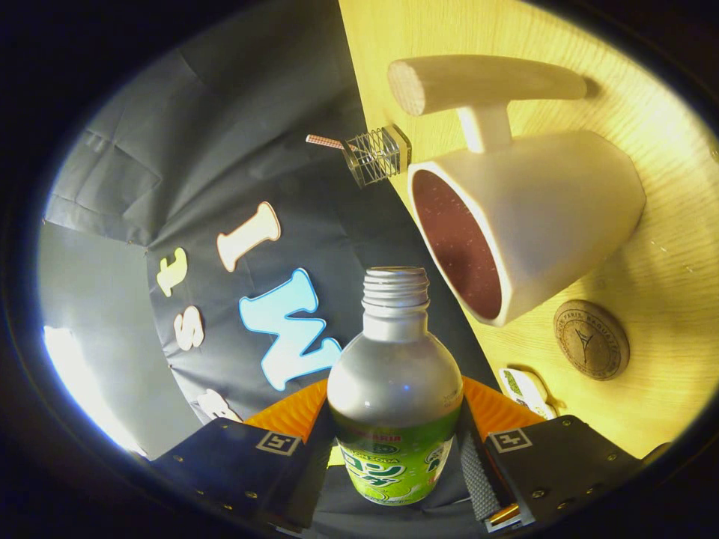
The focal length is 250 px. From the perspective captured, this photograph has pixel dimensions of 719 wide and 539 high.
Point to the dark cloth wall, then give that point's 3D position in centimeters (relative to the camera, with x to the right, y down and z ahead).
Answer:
(209, 187), at (-60.5, -36.8, 78.6)

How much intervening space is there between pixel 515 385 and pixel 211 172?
43.22 inches

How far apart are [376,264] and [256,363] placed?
0.511 metres

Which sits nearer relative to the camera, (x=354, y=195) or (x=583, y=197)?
(x=583, y=197)

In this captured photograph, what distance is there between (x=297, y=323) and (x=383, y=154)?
1.746 ft

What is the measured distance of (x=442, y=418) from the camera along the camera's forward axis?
0.269 ft

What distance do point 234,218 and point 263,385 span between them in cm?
65.5

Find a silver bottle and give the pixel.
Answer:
(395, 389)

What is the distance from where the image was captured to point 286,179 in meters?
0.785

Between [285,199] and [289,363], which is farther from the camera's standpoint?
[285,199]

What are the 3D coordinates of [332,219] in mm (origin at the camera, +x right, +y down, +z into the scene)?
(-81, -166, 705)

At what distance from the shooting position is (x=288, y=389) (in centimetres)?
63.2

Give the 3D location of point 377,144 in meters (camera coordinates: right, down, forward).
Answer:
(0.023, -0.255, 0.385)

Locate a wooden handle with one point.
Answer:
(478, 82)

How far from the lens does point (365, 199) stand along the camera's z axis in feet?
2.283

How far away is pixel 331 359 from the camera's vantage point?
2.035ft

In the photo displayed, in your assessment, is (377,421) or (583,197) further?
(377,421)

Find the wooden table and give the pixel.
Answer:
[688,248]

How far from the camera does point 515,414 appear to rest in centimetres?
7.2

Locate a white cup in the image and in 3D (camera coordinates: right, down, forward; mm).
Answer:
[547, 217], at (48, -17, 50)

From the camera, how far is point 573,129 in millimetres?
70

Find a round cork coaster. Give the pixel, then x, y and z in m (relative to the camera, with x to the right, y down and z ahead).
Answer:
(592,339), at (0.167, 0.058, 0.111)

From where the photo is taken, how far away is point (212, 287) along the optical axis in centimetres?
77.3
